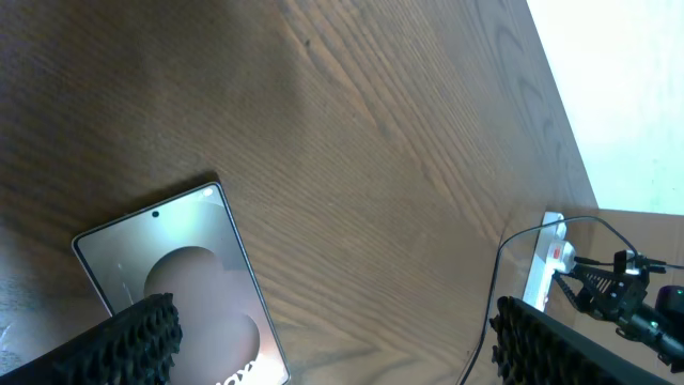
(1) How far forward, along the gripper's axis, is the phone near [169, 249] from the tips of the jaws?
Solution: 3.4 in or so.
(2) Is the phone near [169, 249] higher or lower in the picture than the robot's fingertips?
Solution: The phone near [169, 249] is higher in the picture.
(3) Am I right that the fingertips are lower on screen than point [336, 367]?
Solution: No.
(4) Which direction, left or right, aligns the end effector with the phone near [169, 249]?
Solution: Left, judging by the image.
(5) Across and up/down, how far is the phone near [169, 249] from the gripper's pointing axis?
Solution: The gripper should go 3.8 in to the left and 1.6 in down.
